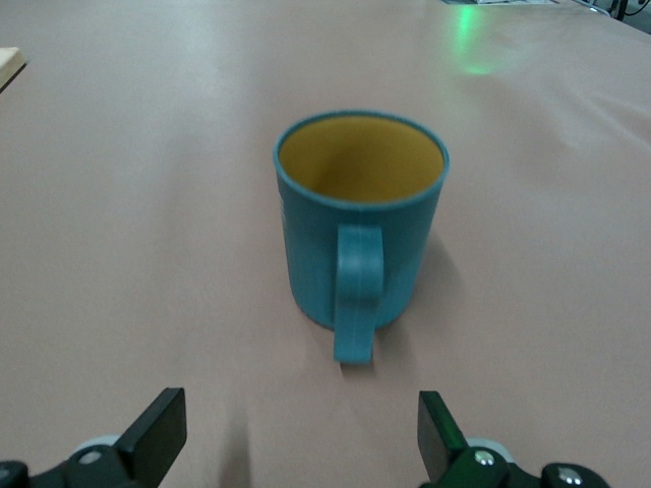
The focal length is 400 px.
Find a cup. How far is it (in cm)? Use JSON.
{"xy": [360, 173], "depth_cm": 23.0}
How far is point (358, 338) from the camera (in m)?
0.174
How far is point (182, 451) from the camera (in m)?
0.176
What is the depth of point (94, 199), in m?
0.302
